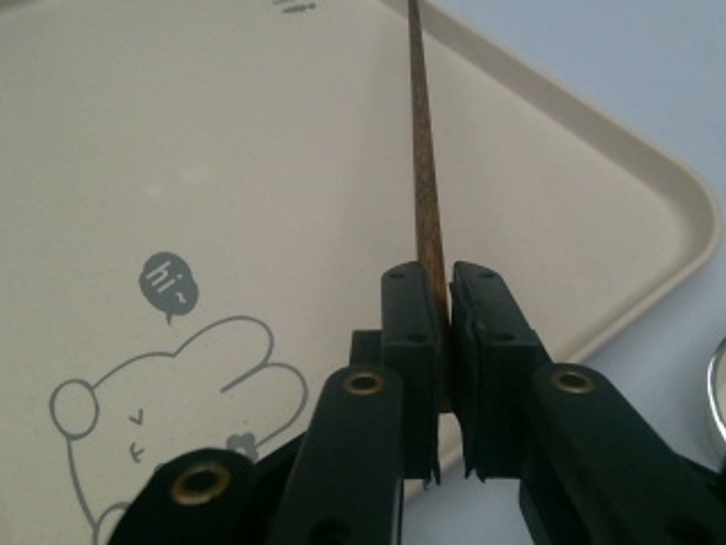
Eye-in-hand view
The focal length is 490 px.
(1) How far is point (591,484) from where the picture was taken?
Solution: 0.052 m.
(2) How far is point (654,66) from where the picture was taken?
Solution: 0.235 m.
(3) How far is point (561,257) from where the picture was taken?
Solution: 0.176 m.
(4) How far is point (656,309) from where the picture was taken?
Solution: 0.163 m.
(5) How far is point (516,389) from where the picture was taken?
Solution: 0.075 m.
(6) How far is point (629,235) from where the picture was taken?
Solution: 0.178 m.
